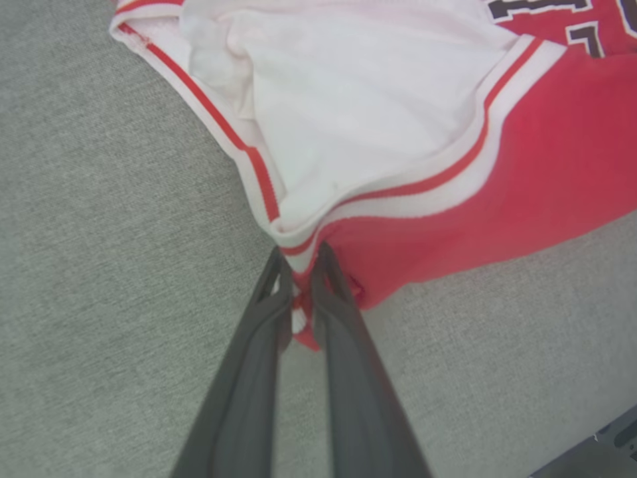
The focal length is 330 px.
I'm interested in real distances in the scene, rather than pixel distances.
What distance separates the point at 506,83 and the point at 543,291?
106 millimetres

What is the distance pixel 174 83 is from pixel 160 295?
0.09 m

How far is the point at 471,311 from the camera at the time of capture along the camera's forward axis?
0.525ft

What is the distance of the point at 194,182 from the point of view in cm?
13.5

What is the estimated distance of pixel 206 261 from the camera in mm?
137

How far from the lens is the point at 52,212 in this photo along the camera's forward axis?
12.8 centimetres

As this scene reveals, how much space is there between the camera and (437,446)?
0.551ft

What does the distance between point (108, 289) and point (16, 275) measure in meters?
0.04

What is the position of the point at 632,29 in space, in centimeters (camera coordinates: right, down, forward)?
(16.6, -11.1, 15.8)

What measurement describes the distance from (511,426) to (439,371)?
0.06 metres

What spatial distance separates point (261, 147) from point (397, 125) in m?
0.06

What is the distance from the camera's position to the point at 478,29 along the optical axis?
146 millimetres

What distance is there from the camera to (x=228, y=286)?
139mm

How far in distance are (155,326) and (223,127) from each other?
88 millimetres

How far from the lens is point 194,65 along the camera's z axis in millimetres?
129

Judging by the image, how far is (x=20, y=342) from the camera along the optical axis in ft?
0.42

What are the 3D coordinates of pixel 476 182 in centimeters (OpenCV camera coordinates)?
(7.1, -2.5, 14.5)

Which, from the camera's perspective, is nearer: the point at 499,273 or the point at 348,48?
the point at 348,48

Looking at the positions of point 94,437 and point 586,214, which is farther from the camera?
point 586,214

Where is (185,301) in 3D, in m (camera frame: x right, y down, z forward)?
(-0.056, 0.026, 0.137)

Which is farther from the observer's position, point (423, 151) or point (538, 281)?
point (538, 281)
